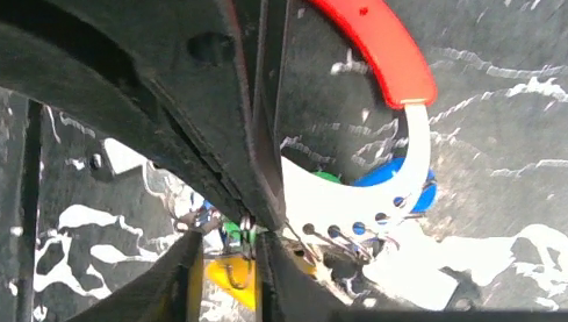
distance camera pixel 414,36
No need to be exact.
Answer:
around 19 centimetres
does pixel 443,31 sit closer to the lens than pixel 8,37 does
Answer:
no
Pixel 30,48 or pixel 119,240, which one's closer?
Answer:
pixel 30,48
From the camera, how far is pixel 351,191? No need to be exact.
Answer:
around 17 centimetres
At what distance from the camera does pixel 482,278 appear? No need to be exact.
Answer:
around 19 centimetres
Report the point-to-point distance between pixel 30,48 and pixel 443,31. No need to be exact.
Answer:
around 16 centimetres
